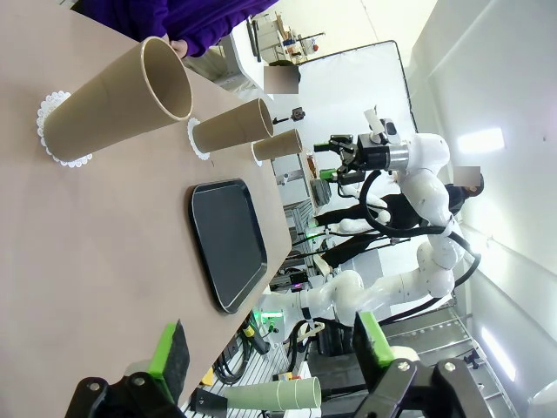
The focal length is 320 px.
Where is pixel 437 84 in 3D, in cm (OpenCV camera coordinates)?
(209.5, -168.0, 341.3)

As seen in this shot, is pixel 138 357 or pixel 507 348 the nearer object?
pixel 138 357

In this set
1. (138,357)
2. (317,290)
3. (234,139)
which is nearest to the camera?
(138,357)

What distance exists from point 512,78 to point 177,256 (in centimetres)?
289.8

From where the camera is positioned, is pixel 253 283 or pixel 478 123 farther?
pixel 478 123

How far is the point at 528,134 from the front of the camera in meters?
1.915

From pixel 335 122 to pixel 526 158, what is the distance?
200.5 centimetres

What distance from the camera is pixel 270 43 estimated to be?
3.651 metres

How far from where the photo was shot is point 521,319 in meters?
2.194

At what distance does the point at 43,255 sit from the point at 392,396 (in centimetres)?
30.7

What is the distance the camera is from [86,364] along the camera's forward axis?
260 mm

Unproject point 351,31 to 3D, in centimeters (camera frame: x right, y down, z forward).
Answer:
(104.3, -245.9, 364.4)

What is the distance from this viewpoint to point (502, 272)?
255.7cm

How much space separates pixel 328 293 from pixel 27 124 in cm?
99.3

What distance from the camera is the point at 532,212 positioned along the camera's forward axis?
2023 mm

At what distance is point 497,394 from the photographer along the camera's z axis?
227.1 cm

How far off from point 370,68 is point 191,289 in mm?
3411

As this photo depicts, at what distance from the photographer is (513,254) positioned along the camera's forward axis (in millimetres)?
2365

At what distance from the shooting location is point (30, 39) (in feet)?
0.793

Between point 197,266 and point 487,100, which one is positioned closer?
point 197,266

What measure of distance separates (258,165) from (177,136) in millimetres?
562

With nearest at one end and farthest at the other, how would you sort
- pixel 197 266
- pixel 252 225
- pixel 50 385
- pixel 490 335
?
pixel 50 385, pixel 197 266, pixel 252 225, pixel 490 335

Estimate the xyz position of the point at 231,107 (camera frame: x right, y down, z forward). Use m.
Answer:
(-0.132, -0.339, 0.945)
